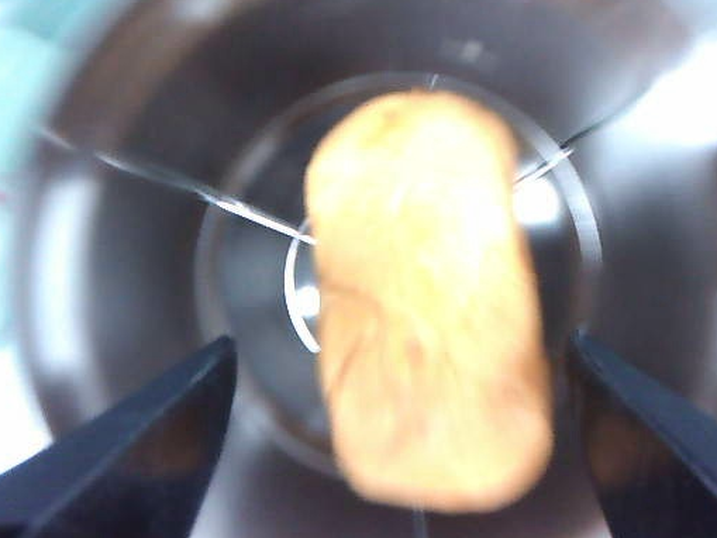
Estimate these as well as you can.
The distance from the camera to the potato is 12.6 cm.
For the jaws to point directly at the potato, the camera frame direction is up.
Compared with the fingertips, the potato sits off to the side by 0.4 cm to the right.
